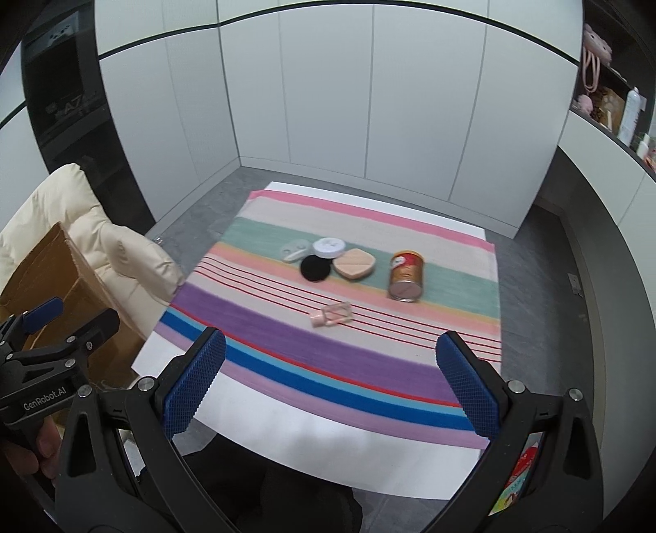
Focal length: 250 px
The counter at (328, 443) lies at roughly 25.2cm from the camera.
Of the pair the can at (405, 275) and point (227, 119), the one farther out is point (227, 119).
Measured from the camera, the closer of the small bottle at (332, 316) and point (473, 360) is point (473, 360).
